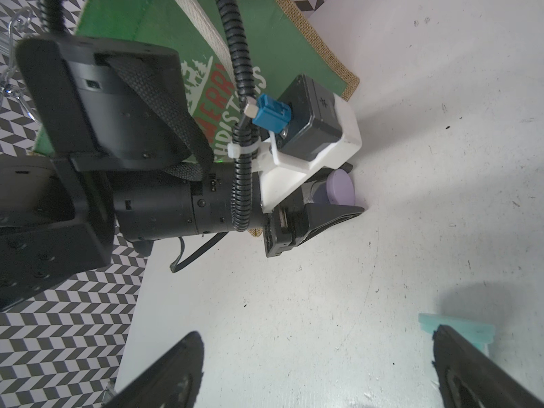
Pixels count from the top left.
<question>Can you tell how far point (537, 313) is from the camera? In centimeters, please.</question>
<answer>Roughly 12 cm from the viewpoint.</answer>
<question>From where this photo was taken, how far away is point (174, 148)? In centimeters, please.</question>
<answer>Depth: 15 cm.</answer>
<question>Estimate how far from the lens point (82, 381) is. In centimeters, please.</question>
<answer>It's roughly 64 cm from the lens.</answer>
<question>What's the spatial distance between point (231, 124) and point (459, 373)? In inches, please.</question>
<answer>~10 in</answer>
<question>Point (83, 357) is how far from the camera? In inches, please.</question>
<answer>It's roughly 26 in from the lens.</answer>
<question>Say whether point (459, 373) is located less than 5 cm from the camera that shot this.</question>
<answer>no</answer>
